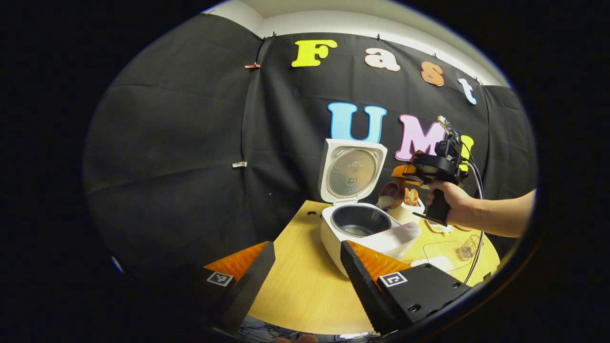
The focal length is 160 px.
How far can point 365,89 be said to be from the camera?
0.69 m

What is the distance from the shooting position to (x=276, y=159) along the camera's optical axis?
905 mm

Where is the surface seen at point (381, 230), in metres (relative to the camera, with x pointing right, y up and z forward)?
(0.269, -0.223, 0.465)

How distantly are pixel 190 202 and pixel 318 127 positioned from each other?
2.657 ft

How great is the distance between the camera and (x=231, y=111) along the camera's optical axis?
70.0 centimetres

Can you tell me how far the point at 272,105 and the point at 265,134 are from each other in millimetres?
207

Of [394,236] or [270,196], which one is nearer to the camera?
[394,236]

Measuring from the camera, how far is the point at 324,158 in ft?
1.53

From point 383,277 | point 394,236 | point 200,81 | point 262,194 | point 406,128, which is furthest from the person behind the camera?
point 262,194

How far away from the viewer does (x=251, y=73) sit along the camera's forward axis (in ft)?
2.36

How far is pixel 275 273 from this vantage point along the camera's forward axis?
375mm

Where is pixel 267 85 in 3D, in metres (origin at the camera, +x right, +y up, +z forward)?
(-0.240, 0.632, 0.764)

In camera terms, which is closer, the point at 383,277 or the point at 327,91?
the point at 383,277

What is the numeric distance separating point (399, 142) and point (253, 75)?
1.02 metres

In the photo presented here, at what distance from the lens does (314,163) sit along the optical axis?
0.87 m

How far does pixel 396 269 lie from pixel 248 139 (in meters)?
0.93

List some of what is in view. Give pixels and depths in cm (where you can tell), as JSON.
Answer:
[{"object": "light wooden desk", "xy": [305, 290], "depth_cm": 31.0}, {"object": "white rice cooker", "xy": [362, 228], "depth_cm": 54.5}, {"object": "brown wooden spoon", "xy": [391, 194]}]

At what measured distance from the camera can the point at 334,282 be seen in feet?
1.12
